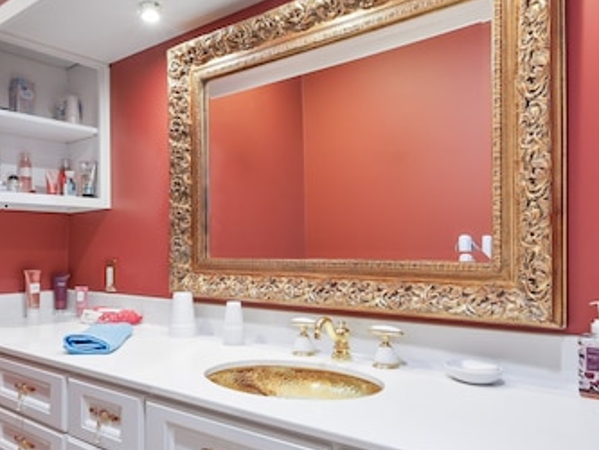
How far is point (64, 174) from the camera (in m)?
2.104
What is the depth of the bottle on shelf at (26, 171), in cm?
200.4
